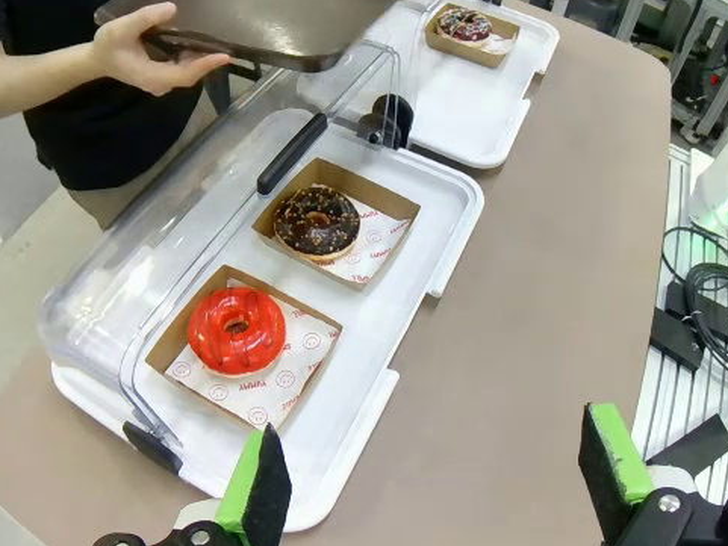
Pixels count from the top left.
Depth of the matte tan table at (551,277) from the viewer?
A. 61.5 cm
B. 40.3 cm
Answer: A.
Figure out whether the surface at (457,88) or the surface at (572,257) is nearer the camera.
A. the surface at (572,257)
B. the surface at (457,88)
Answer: A.
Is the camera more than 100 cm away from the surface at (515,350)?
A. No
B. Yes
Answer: A.
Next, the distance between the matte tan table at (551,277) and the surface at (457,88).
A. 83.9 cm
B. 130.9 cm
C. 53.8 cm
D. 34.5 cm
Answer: D.
